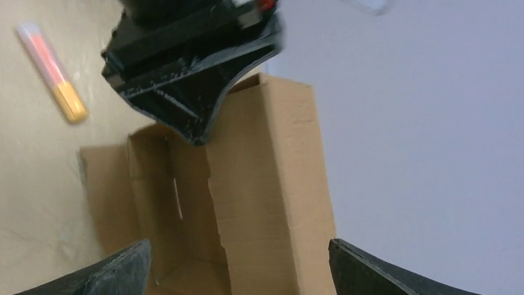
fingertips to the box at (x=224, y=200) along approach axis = 75 millimetres
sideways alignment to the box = 14 millimetres left
